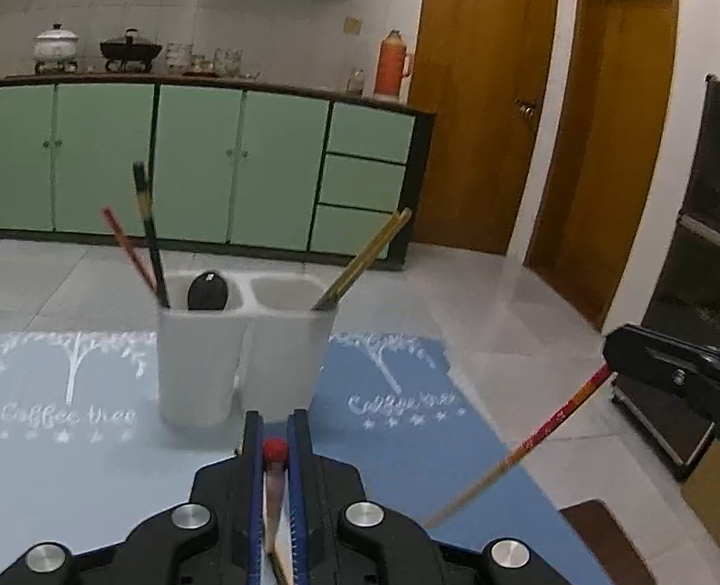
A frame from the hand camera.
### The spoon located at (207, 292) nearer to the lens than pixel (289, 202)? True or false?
True

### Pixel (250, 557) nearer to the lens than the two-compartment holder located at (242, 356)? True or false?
True

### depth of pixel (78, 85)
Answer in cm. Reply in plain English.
Pixel (78, 85) sits 158.0 cm from the camera.

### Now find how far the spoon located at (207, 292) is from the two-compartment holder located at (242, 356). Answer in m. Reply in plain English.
The vector from the two-compartment holder located at (242, 356) to the spoon located at (207, 292) has a length of 0.066 m.

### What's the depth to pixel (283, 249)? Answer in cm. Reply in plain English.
Pixel (283, 249) appears at a camera distance of 212.7 cm.

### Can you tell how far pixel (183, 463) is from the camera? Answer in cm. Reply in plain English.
Along the camera's viewing axis, pixel (183, 463) is 34.9 cm out.

